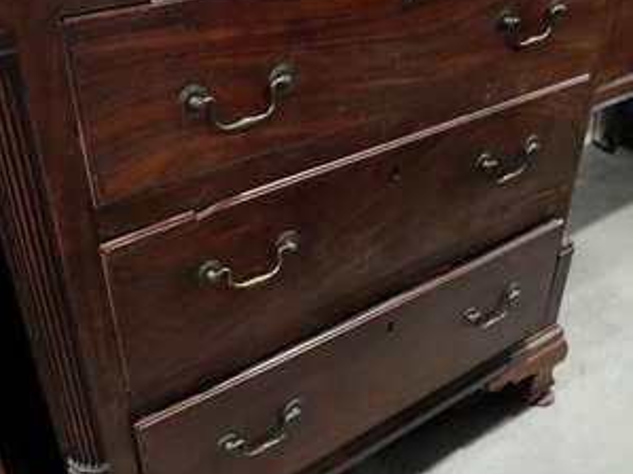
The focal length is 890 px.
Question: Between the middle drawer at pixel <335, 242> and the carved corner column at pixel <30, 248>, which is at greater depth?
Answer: The middle drawer.

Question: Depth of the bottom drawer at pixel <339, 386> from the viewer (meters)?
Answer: 1.201 m.

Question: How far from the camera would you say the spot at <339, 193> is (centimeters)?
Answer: 103.8 cm.

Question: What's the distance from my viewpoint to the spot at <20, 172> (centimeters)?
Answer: 81.8 cm.

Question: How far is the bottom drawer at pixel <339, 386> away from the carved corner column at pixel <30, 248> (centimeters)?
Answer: 50.9 cm.

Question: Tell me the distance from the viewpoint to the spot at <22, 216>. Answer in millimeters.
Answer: 844 mm.

